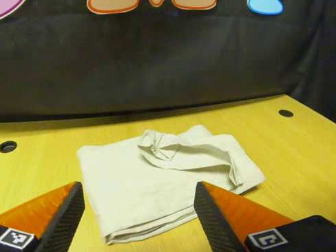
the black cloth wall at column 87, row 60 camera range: 43 centimeters
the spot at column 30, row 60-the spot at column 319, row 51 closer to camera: the spot at column 30, row 60
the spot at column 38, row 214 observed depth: 10 centimeters
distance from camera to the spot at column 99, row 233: 30 centimeters
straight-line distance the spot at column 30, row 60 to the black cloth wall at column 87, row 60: 13 centimeters
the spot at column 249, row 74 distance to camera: 60 centimeters
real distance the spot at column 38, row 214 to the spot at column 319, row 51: 94 centimeters
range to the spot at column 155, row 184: 35 centimeters
